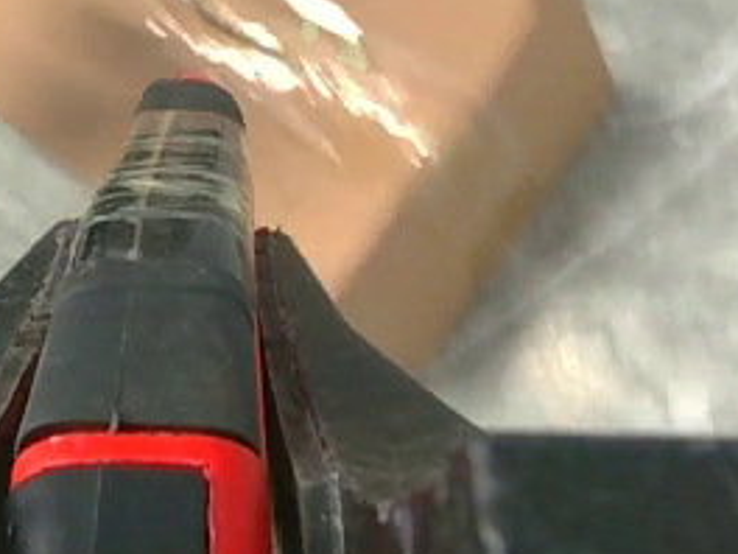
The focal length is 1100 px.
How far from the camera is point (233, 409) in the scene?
0.086 meters

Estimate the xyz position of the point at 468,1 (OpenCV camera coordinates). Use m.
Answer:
(0.034, -0.096, 0.382)

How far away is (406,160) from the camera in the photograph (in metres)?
0.373

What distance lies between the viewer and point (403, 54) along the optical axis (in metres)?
0.385

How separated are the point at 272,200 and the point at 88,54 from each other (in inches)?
4.40

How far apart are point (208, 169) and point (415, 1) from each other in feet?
0.922

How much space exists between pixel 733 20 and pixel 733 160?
6.1cm

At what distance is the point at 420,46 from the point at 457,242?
0.075 meters

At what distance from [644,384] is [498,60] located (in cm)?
13.9

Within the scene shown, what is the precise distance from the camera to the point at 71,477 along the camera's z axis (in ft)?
0.248

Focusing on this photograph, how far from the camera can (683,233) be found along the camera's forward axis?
0.445 m

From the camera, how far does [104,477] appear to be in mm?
76

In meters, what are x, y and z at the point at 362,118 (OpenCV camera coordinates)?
(-0.003, -0.055, 0.383)

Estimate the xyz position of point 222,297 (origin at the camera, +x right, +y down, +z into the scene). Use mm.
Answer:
(-13, 2, 96)

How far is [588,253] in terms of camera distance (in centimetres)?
45.4

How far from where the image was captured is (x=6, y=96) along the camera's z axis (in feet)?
1.440

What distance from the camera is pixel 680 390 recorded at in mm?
431
